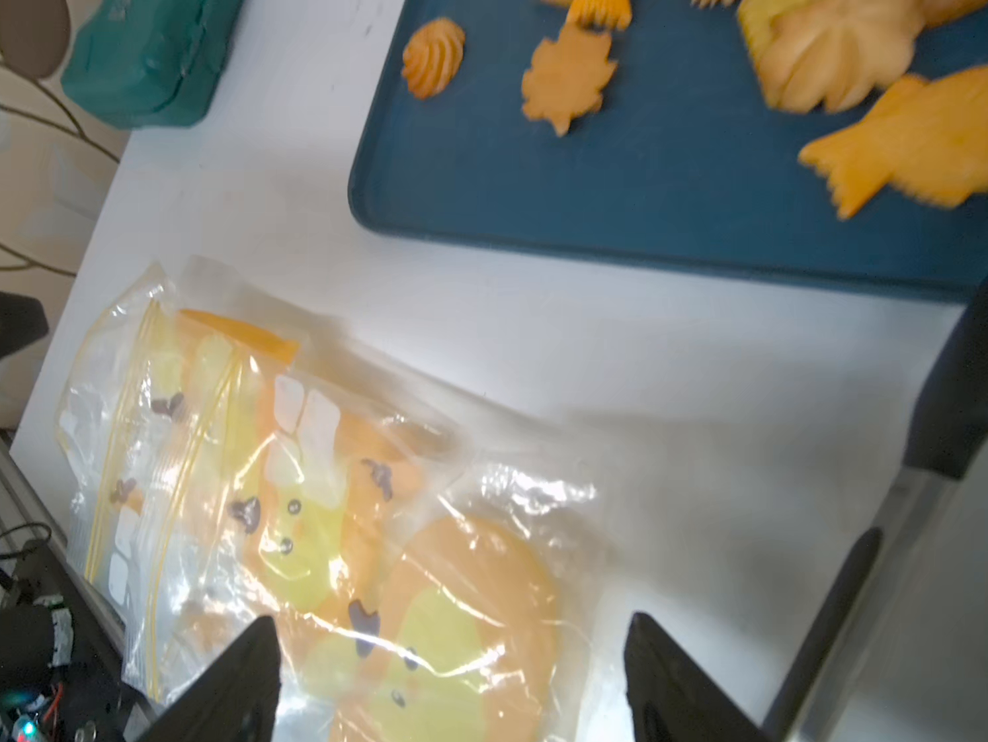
<question>Suppose the image is mirrored so that its top and bottom trade places. Is the orange fish cookie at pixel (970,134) then on the right or left side?</question>
<answer>Right.</answer>
<question>To look directly at the orange fish cookie, should a person sharing the camera's viewpoint turn right or left?</question>
<answer>Right.</answer>
